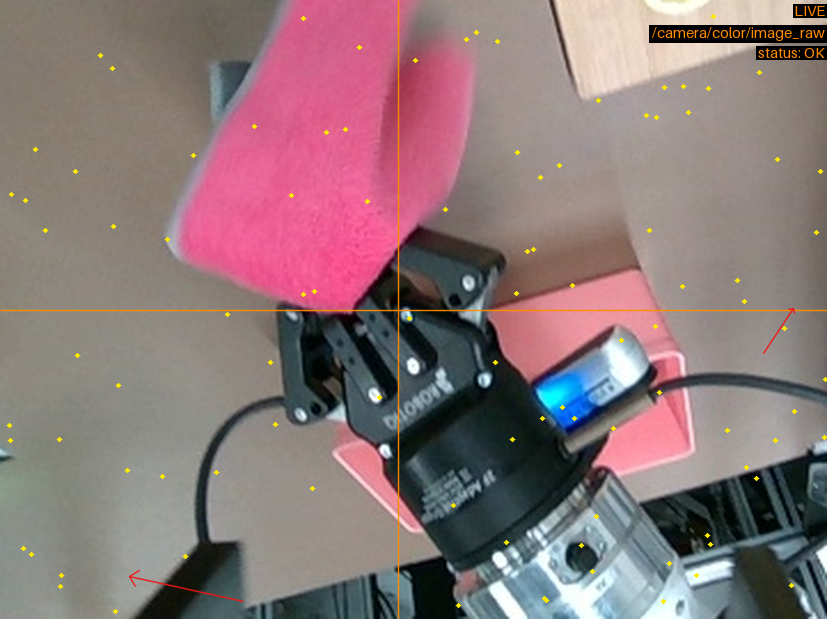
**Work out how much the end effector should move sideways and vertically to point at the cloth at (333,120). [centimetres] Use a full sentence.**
Depth aside, aligning with the cloth at (333,120) needs a move of 6.8 centimeters to the left and 8.9 centimeters up.

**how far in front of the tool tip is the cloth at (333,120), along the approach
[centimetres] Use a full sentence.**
In the pointing direction, the distance still to close between the jaws and the cloth at (333,120) is 16.9 centimeters.

